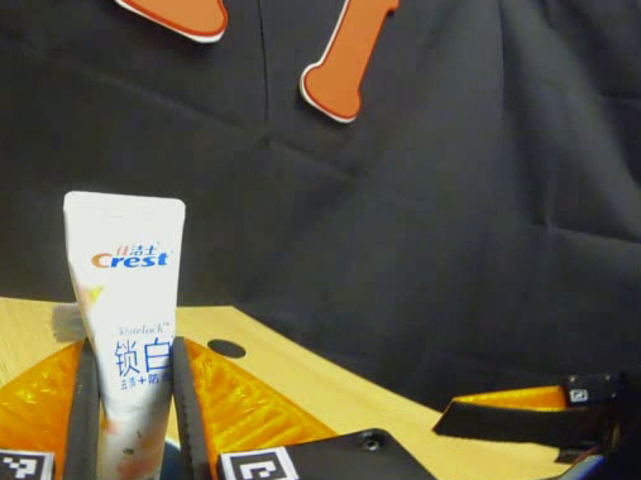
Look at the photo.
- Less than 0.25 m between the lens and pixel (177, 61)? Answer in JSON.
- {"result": false}
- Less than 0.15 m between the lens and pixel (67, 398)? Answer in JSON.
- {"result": true}
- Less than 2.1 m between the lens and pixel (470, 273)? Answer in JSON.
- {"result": true}
